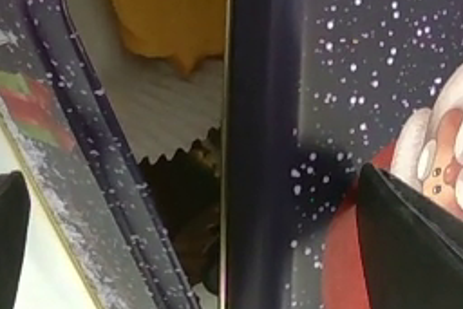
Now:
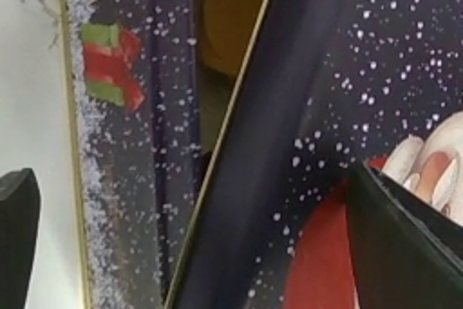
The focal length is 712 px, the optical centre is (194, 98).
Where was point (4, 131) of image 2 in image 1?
out of view
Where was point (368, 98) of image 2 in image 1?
moved
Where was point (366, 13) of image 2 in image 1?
moved
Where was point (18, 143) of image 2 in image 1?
out of view
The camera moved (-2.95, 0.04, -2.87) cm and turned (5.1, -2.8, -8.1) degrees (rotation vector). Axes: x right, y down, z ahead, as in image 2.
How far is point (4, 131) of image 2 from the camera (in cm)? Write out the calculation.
Match in image 1: out of view, so can't triangulate
Depth by eye ≈ 17.9 cm
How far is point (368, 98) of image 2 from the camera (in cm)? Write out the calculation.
Match in image 1: it moved, so can't triangulate
Depth by eye ≈ 14.8 cm
